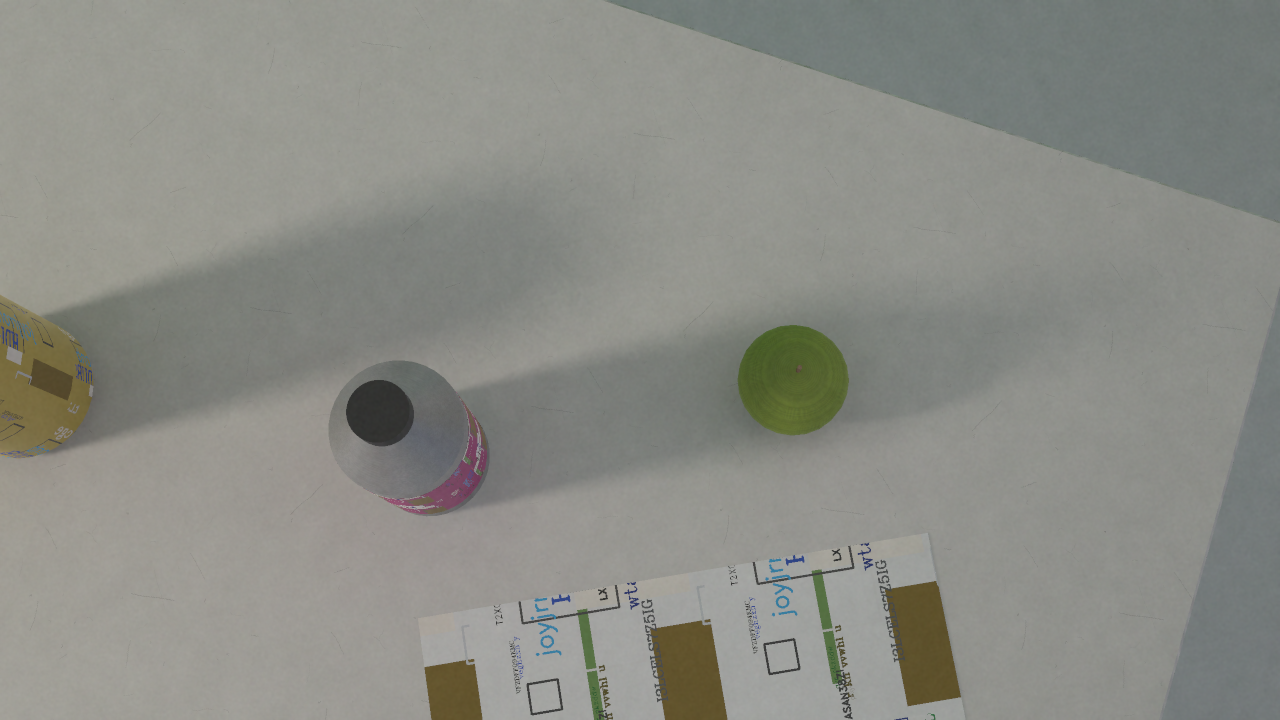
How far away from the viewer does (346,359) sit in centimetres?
86.5

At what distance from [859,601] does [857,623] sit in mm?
12

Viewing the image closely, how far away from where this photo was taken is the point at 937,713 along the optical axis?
82.3 centimetres

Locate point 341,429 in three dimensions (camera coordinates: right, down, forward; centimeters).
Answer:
(-14.8, 3.4, 72.3)

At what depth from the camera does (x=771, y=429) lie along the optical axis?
82.7cm

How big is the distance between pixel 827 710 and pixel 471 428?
10.20 inches

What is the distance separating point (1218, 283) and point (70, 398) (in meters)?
0.672

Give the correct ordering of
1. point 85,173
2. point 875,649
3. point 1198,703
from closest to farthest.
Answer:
1. point 875,649
2. point 85,173
3. point 1198,703

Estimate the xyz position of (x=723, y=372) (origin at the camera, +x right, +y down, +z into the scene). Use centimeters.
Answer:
(4.9, 0.7, 86.2)

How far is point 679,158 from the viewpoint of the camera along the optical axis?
34.97 inches

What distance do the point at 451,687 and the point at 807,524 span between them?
22.3 cm

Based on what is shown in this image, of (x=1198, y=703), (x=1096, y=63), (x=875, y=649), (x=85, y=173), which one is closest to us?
(x=875, y=649)

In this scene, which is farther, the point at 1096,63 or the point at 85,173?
the point at 1096,63

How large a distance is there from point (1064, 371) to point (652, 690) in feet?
0.999

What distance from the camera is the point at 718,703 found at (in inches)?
32.49

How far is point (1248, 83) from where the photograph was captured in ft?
5.086

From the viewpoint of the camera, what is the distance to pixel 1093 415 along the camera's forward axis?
2.808 ft

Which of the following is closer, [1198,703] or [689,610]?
[689,610]

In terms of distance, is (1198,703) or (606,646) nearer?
(606,646)

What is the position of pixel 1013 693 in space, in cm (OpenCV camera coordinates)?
(21.1, 18.8, 82.6)

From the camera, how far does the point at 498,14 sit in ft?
2.976

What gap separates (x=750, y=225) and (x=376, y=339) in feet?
0.767

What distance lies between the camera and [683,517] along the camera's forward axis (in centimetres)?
84.6
